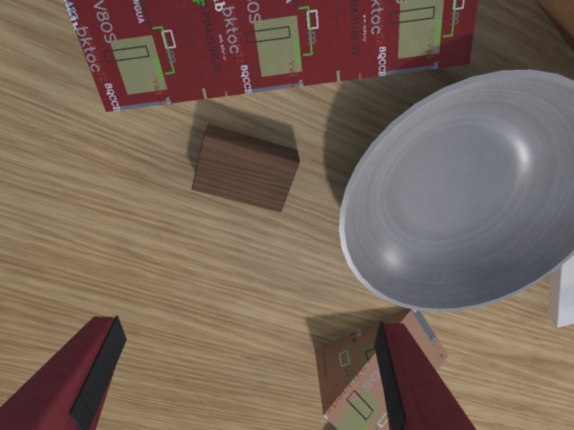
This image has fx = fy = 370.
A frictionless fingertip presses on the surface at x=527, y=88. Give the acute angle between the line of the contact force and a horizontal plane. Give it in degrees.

36 deg.

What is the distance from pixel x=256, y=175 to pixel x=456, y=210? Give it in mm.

136 millimetres.

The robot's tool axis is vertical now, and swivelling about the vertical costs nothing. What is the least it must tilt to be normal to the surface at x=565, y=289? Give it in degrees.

1 deg.

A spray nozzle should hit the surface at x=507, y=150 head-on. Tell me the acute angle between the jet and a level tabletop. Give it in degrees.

90 deg.

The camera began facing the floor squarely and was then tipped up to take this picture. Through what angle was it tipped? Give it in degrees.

32 deg.

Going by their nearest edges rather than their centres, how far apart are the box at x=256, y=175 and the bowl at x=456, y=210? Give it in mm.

30 millimetres.

